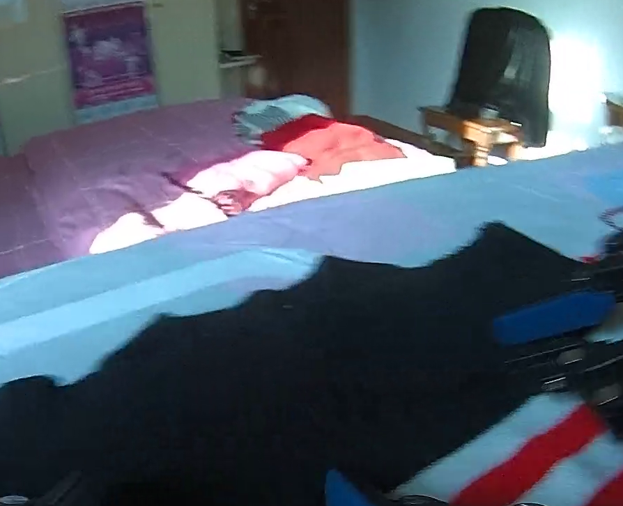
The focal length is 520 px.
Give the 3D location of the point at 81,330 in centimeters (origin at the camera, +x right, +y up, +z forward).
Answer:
(-11.2, -3.6, 23.9)

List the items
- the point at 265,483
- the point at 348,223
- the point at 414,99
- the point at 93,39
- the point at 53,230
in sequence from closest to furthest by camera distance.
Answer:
the point at 265,483 → the point at 348,223 → the point at 53,230 → the point at 93,39 → the point at 414,99

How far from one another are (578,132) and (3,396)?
267.8 centimetres

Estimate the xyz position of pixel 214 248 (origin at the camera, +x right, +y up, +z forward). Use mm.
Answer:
(-59, 3, 320)

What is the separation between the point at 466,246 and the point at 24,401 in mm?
253

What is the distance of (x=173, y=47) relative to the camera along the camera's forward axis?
235.5cm

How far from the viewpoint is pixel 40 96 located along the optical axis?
81.75 inches

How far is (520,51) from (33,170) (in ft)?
7.362

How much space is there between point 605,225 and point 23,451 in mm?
445

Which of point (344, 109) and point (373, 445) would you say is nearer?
point (373, 445)

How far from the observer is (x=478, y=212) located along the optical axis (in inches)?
15.29

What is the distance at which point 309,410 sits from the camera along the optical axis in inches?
7.61

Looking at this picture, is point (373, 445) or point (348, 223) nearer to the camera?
point (373, 445)

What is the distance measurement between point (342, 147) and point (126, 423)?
115.6cm

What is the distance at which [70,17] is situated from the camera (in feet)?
6.619

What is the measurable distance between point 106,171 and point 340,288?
3.496ft

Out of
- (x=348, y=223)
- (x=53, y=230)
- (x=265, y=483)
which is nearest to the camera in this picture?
(x=265, y=483)

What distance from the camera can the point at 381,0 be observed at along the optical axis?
10.354 ft

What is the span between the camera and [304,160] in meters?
1.212

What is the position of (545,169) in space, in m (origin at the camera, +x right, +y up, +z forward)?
(0.248, 0.096, 0.513)

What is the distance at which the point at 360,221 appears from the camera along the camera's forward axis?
35.8 cm

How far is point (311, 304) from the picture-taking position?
257 mm

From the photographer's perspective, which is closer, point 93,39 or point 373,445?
point 373,445
